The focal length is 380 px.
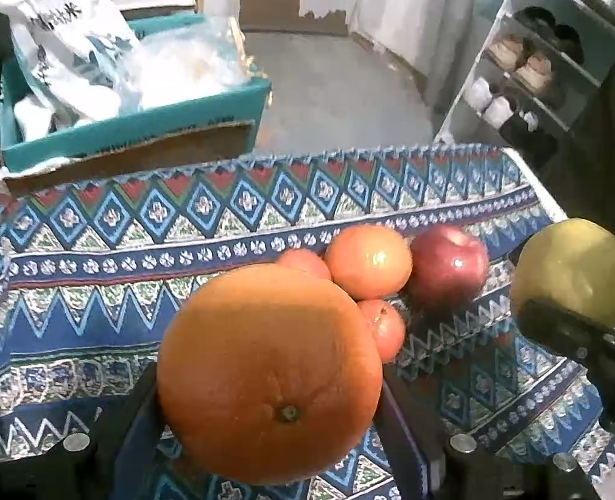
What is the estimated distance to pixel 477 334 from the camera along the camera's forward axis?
0.307 metres

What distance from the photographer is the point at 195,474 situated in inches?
6.98

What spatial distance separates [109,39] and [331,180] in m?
0.401

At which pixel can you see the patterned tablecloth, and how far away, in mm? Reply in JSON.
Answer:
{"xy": [148, 250], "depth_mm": 252}

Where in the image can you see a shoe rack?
(556, 55)

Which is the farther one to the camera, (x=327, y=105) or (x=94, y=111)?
(x=327, y=105)

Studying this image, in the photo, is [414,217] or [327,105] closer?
[414,217]

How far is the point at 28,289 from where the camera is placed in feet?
0.624

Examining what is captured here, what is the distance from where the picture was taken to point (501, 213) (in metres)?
0.410

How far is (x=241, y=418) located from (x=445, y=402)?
23.0cm

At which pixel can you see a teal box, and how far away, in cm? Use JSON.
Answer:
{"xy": [136, 128], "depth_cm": 38.6}

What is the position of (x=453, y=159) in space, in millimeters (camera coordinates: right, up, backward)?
(175, 108, -414)

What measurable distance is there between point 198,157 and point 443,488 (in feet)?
1.609

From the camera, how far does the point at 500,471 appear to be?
0.063 metres

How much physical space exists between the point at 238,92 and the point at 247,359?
42.5 centimetres

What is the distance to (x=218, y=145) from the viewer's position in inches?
19.38

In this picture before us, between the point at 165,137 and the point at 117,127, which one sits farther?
the point at 165,137

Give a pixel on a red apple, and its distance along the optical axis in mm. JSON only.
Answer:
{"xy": [448, 265], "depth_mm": 267}

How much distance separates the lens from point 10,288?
183 millimetres

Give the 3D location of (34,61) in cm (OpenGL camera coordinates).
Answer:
(-32.6, 24.2, -32.5)

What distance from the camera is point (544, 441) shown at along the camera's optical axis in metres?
0.245
